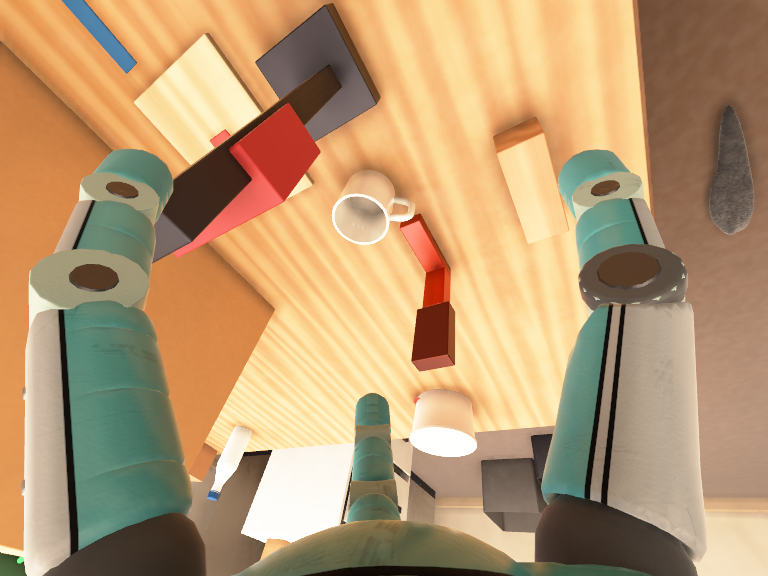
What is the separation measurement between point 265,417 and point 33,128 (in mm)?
1088

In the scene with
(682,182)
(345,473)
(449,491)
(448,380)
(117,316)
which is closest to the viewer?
(117,316)

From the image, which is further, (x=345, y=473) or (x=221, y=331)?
(x=345, y=473)

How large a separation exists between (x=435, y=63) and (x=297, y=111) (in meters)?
0.225

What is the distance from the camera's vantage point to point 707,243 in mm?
1329

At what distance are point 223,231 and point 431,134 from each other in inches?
13.79

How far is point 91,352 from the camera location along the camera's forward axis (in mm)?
54

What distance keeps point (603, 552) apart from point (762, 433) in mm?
3241

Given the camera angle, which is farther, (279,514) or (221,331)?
(279,514)

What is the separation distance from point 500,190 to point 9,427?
73.5 cm

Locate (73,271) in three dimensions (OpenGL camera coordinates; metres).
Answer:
(-0.058, 0.003, -0.063)

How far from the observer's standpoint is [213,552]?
3.076 metres

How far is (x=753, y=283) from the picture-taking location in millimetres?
1416

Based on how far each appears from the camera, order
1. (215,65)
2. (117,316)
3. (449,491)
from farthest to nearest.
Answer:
(449,491) → (215,65) → (117,316)

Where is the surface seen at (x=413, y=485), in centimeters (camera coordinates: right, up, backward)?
(29.8, -199.4, -342.2)

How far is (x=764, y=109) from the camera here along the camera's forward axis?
3.334ft

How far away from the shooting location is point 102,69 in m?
0.516

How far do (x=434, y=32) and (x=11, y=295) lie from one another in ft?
2.109

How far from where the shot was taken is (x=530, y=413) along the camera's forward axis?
0.991 metres

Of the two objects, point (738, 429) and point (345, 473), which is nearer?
point (345, 473)

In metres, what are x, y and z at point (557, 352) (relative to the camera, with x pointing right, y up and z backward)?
(0.406, -0.151, -0.792)

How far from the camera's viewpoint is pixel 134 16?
1.515ft

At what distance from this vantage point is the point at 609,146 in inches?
18.89
